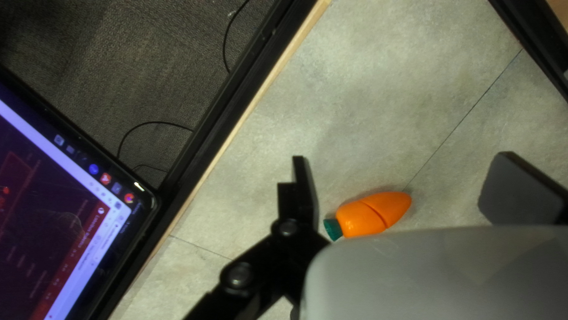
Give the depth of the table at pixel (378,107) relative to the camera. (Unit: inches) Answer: 10.3 inches.
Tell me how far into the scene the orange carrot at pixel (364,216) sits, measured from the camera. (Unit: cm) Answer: 27.0 centimetres.
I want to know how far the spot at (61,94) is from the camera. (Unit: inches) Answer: 37.0 inches.
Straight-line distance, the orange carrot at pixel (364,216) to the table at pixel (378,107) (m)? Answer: 0.091 metres.
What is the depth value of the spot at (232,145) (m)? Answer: 0.248 metres.
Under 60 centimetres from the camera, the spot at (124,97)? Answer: No.
